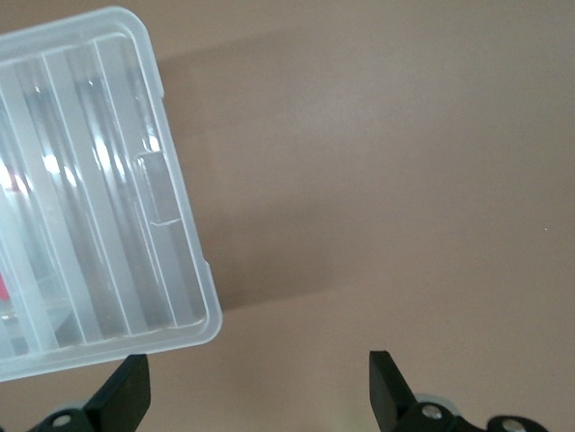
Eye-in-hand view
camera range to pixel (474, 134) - 58.7 cm
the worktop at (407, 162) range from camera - 59.6 cm
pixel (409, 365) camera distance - 64.9 cm
